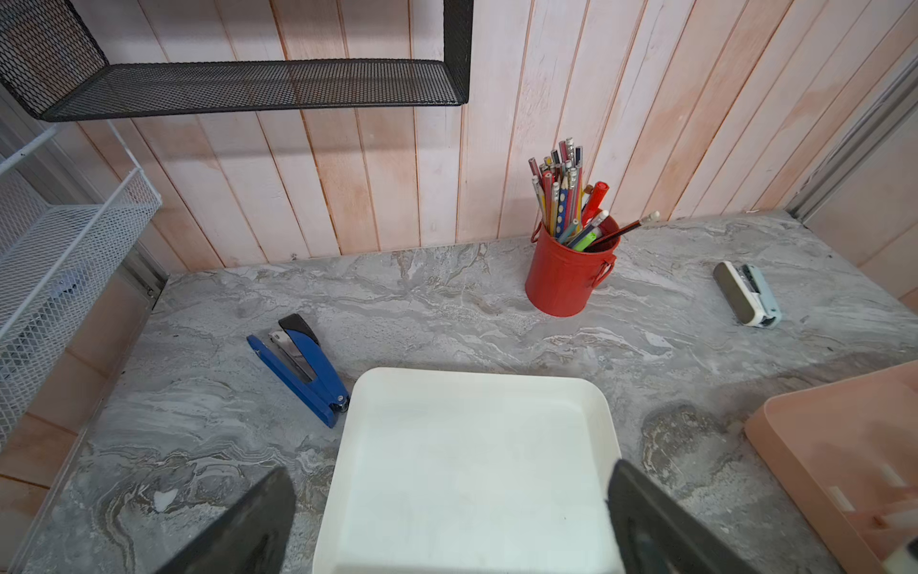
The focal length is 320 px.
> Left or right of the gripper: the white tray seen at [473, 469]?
right
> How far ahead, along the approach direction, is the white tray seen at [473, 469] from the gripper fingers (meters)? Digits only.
0.152
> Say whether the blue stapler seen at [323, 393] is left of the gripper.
Yes.
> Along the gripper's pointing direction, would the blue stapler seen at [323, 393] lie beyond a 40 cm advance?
No.
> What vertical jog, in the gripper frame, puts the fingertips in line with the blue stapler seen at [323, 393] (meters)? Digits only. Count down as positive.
0.159
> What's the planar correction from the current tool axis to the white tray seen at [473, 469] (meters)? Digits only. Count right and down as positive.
[0.023, 0.206]
